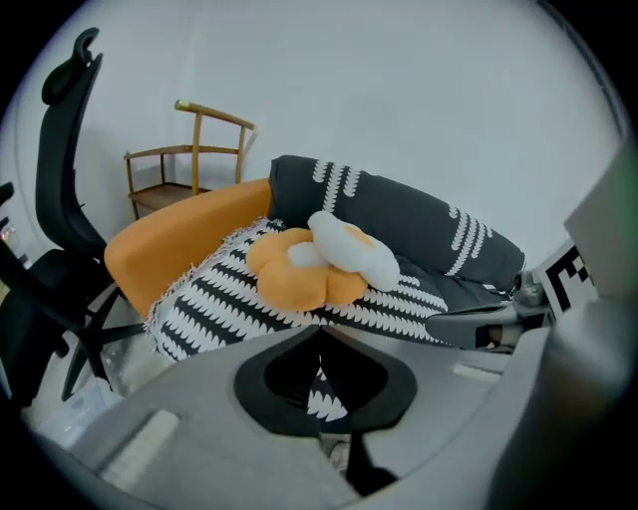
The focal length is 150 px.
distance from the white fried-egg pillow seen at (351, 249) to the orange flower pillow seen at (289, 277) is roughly 13.1 cm
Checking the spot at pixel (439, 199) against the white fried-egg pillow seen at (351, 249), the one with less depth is the white fried-egg pillow seen at (351, 249).
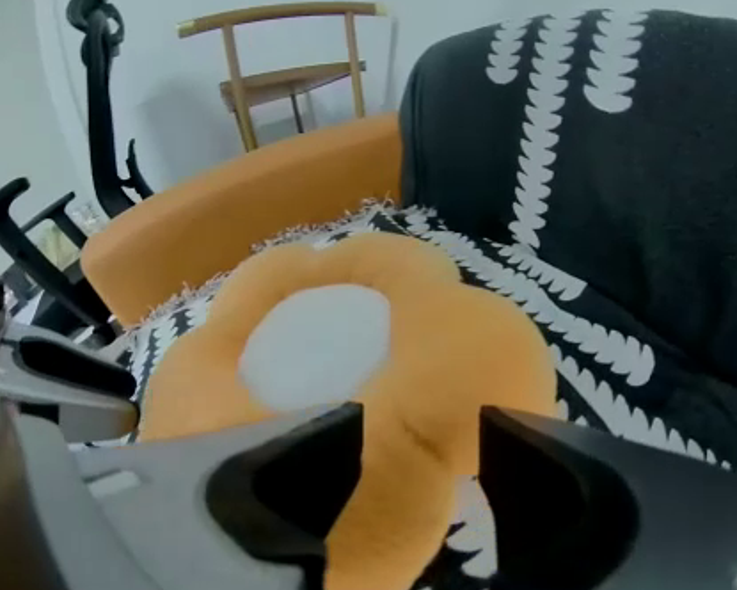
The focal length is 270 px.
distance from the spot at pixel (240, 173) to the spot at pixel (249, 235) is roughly 8.9 cm
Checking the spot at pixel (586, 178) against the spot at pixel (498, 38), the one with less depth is the spot at pixel (586, 178).
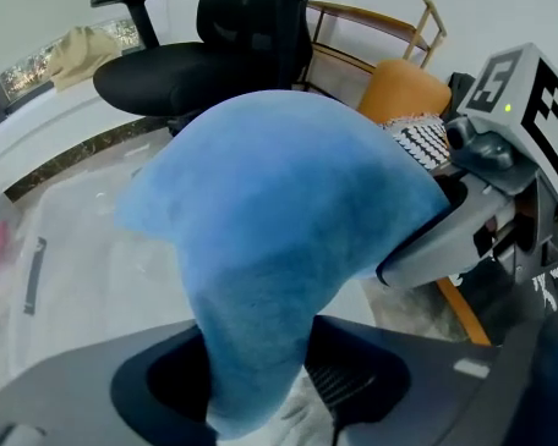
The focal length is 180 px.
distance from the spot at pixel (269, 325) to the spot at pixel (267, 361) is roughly 1.7 cm
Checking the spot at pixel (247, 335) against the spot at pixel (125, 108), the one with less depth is the spot at pixel (247, 335).
